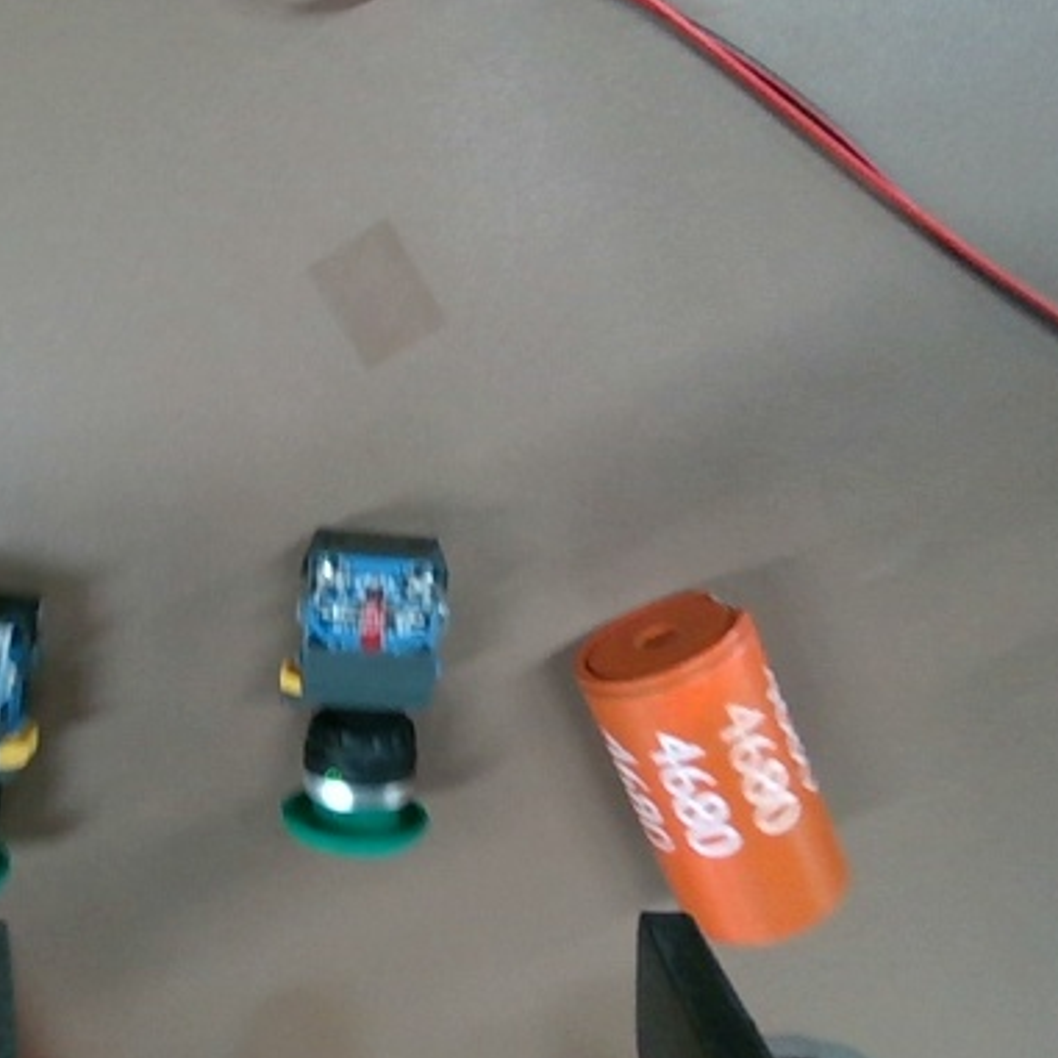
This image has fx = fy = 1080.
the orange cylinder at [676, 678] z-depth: 251 mm
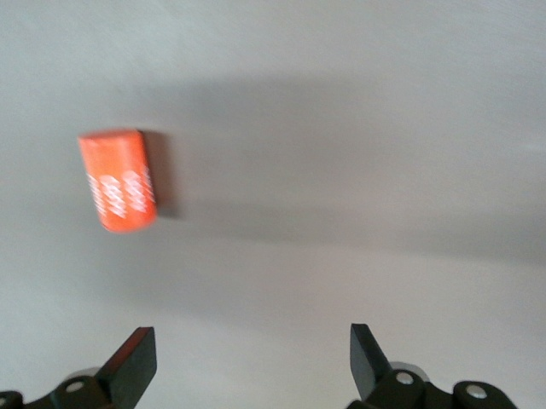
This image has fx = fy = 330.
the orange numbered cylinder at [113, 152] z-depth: 260 mm
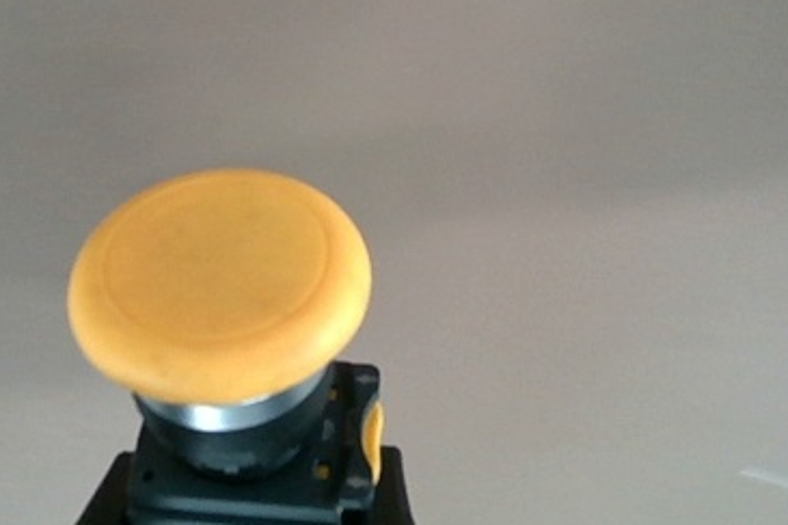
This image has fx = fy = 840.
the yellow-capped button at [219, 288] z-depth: 103 mm
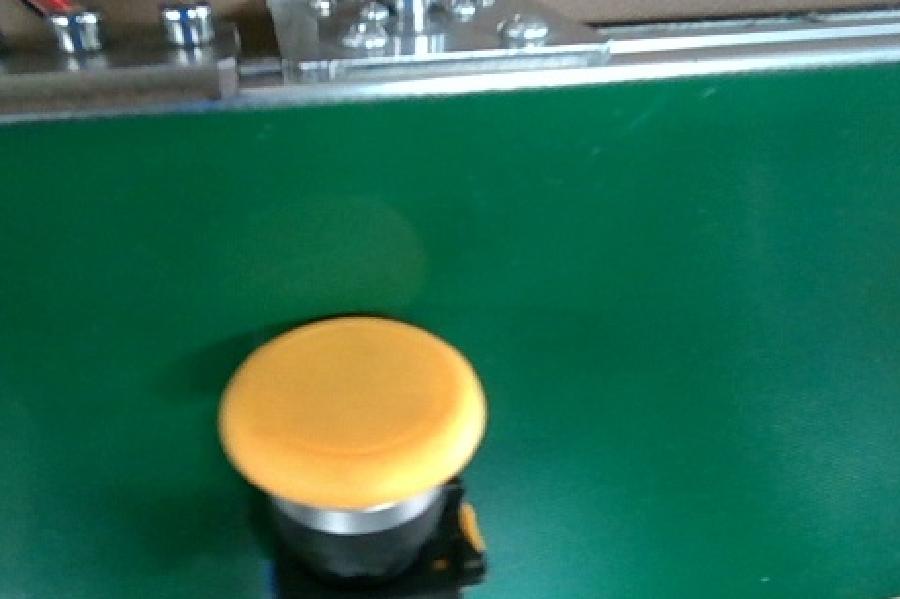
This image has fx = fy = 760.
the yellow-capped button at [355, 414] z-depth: 116 mm
